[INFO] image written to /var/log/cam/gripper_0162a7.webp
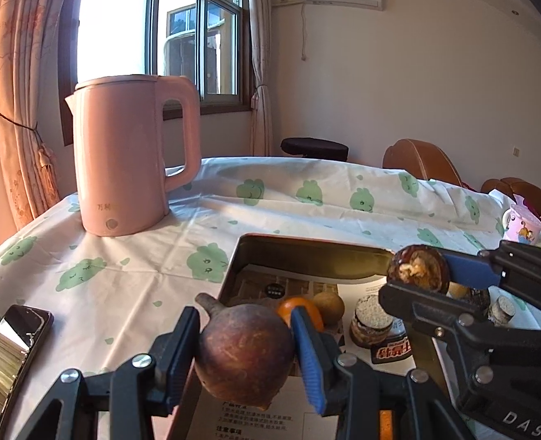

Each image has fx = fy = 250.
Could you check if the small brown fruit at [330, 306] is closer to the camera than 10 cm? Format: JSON {"answer": false}
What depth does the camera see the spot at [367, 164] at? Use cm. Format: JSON {"answer_cm": 241.4}
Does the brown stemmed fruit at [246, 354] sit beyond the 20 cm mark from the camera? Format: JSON {"answer": false}
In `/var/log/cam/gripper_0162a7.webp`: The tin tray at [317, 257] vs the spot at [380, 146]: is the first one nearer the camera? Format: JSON {"answer": true}
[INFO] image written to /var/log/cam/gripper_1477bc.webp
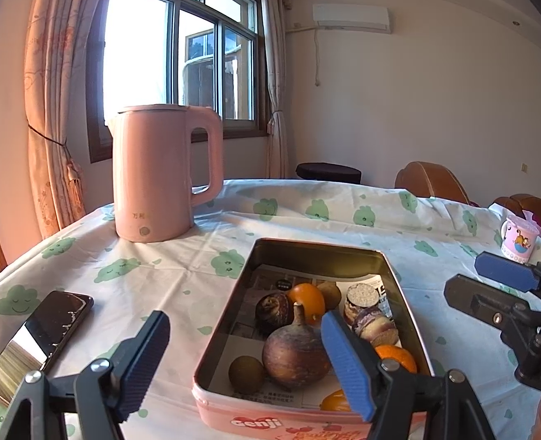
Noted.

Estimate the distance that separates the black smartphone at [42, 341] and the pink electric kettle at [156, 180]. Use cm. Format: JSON {"answer_cm": 27.0}
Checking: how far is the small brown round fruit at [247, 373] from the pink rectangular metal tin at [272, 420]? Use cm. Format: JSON {"answer_cm": 4.6}
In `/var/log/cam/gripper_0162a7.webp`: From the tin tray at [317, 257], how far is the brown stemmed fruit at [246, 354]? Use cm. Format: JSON {"answer_cm": 16.4}
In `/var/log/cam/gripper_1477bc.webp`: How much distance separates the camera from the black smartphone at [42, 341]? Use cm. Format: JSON {"answer_cm": 14.0}
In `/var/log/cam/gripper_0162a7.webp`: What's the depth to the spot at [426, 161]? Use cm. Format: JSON {"answer_cm": 123.3}
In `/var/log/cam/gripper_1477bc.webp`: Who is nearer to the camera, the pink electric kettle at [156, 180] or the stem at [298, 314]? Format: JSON {"answer": "stem"}
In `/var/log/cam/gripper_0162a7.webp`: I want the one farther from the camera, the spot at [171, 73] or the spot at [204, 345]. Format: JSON {"answer": "spot at [171, 73]"}
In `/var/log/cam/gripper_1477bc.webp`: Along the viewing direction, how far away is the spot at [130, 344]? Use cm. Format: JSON {"answer_cm": 7.2}
